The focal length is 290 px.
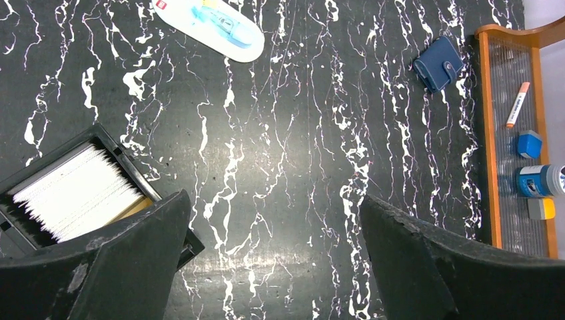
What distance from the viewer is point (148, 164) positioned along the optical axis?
1.217 feet

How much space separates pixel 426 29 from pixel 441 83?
0.119 meters

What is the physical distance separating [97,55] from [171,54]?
90mm

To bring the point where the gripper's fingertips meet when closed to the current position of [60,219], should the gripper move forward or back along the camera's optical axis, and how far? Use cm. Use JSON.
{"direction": "forward", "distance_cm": 13.7}

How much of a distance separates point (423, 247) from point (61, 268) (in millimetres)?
94

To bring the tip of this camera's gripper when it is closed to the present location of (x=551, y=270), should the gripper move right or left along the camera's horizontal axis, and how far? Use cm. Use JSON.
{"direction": "right", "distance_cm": 4.6}

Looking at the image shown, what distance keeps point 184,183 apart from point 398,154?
366 mm

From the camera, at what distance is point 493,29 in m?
0.586

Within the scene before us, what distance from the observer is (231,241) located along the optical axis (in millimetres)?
397

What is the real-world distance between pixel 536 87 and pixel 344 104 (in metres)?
0.510

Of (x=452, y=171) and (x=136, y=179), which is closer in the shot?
(x=136, y=179)

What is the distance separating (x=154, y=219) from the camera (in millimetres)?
109

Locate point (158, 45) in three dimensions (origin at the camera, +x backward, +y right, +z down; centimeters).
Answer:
(-39.0, -16.2, -16.1)

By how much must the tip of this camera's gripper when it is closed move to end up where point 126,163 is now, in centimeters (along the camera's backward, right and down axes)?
(-14.3, -15.2, -1.7)

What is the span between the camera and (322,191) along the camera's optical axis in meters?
0.454

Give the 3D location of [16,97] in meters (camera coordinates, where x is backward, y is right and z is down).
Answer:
(-0.330, -0.302, -0.076)

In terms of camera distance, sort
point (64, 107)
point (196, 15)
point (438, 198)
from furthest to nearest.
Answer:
point (438, 198) > point (196, 15) > point (64, 107)

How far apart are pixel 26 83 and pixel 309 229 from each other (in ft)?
1.341

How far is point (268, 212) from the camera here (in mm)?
420

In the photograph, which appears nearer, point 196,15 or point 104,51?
point 104,51

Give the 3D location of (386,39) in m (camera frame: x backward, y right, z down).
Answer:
(-0.531, 0.203, -0.230)

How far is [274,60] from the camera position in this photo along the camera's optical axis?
1.468 feet

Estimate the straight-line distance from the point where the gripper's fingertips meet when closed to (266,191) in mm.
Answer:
274

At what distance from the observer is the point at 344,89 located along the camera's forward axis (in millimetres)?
487

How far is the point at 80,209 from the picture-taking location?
0.961ft

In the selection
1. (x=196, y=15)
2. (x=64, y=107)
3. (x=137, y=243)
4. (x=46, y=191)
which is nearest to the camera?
(x=137, y=243)

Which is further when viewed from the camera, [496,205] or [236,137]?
[496,205]
